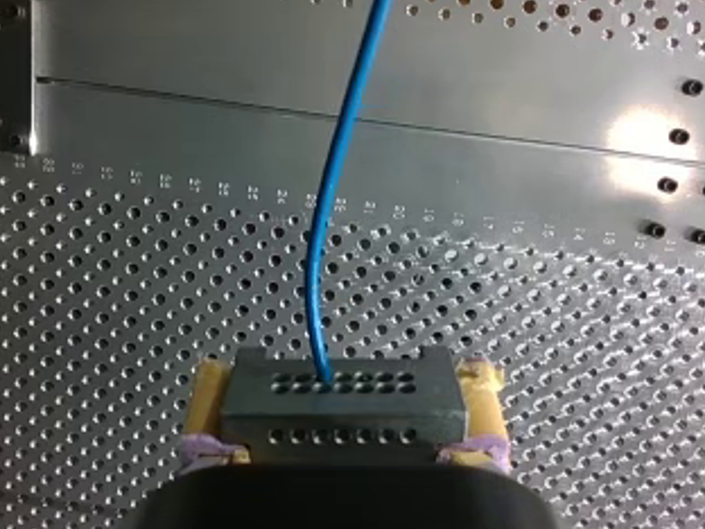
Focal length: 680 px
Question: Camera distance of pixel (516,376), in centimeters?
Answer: 49

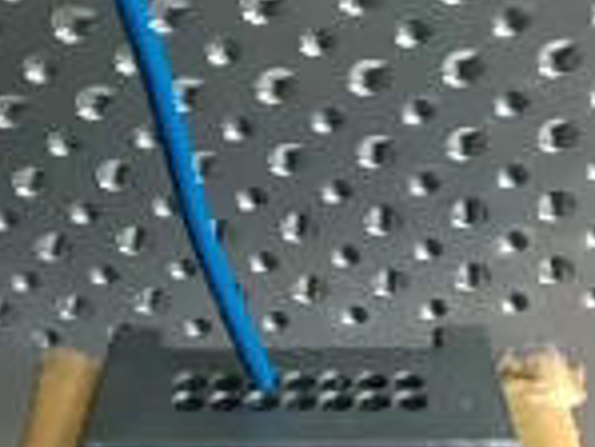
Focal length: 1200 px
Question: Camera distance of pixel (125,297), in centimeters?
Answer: 30

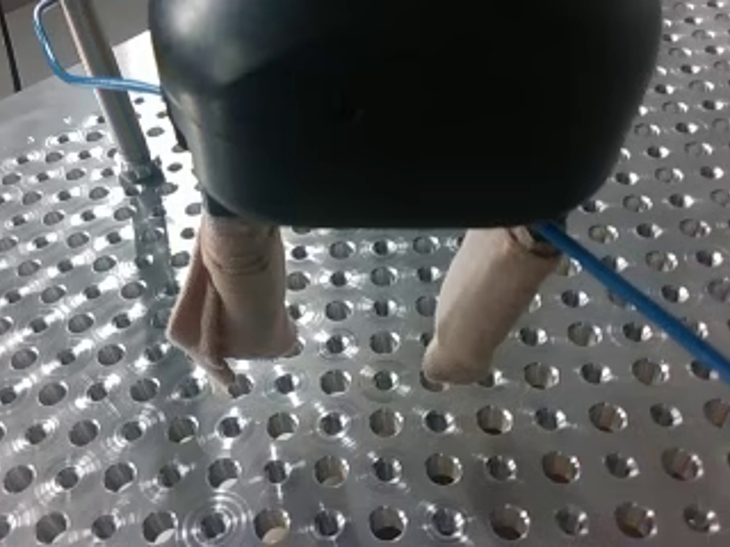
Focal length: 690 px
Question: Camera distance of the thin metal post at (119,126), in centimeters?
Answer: 26

